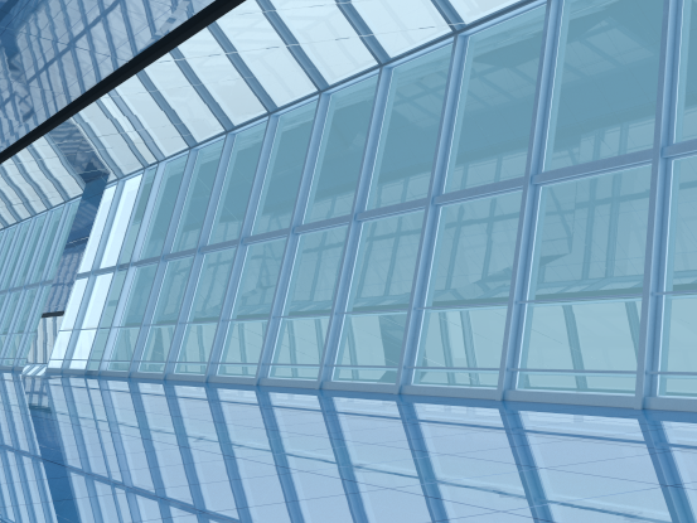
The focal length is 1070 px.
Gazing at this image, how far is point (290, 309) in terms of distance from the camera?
3839cm

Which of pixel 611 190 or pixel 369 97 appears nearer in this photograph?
pixel 369 97

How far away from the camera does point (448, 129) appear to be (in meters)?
14.2

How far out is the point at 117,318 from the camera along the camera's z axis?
24.2 meters

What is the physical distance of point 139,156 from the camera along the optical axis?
22.4 metres

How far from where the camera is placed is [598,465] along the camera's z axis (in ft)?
21.6

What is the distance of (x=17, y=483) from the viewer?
23.0ft

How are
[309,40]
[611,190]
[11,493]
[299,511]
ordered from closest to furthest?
[299,511] < [11,493] < [309,40] < [611,190]

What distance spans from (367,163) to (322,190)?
81.2 feet

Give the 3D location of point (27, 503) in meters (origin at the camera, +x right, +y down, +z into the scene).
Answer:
(-1.68, 1.20, 6.17)

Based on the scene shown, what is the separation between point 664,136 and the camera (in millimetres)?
10505

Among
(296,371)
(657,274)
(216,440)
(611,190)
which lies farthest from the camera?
(611,190)

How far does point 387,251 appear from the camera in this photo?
41.1 metres

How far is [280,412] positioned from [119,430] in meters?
1.79

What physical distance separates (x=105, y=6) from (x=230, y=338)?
28.4 metres

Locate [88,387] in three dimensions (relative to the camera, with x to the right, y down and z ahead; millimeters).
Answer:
(-4257, 1945, 18785)

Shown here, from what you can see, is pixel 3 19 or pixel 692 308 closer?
pixel 3 19

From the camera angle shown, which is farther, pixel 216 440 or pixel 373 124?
pixel 373 124

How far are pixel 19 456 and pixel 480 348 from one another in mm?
35635

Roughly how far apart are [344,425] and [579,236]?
3928 centimetres

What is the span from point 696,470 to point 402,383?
743cm

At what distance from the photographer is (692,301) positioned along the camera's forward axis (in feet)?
166

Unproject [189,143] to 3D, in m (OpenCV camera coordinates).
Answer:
(-3.21, -2.33, 21.80)
